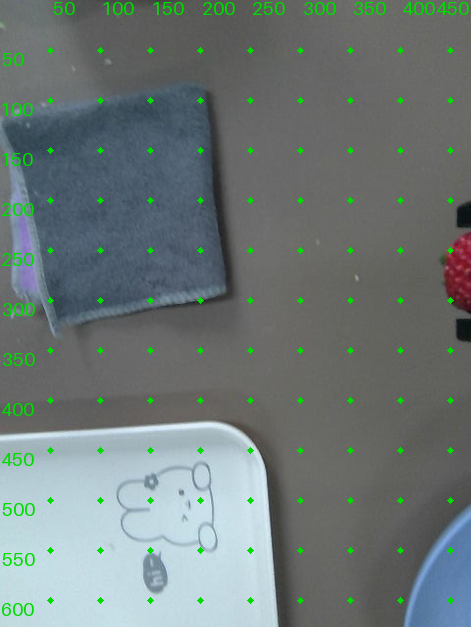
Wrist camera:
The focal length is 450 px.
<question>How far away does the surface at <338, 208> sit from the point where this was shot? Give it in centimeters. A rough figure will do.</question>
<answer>About 27cm.</answer>
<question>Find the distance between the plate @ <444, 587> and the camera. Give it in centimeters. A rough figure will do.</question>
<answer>About 27cm.</answer>
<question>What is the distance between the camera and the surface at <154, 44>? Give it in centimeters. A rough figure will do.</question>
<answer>About 27cm.</answer>
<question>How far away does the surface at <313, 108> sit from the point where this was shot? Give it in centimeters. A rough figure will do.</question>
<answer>About 26cm.</answer>
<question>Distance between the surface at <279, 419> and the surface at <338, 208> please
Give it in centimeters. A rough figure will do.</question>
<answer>About 13cm.</answer>
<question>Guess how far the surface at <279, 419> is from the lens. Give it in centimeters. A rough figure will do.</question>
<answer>About 28cm.</answer>
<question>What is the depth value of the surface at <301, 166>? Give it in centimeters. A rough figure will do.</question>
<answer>About 27cm.</answer>
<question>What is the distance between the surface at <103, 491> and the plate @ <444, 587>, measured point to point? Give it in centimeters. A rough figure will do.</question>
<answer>About 22cm.</answer>
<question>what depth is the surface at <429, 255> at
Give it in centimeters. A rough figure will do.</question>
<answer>About 26cm.</answer>
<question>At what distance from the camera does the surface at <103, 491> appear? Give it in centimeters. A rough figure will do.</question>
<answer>About 30cm.</answer>
